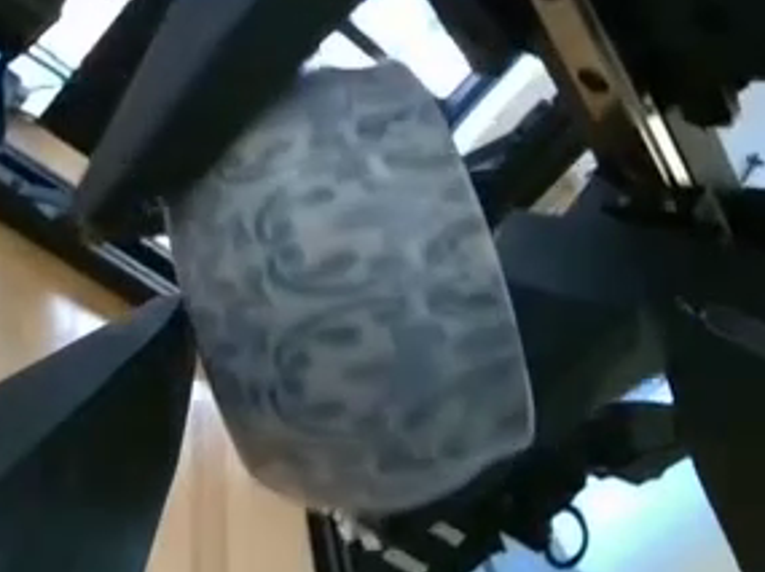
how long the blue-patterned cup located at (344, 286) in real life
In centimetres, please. 5.3
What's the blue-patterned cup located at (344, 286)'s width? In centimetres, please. 3.6
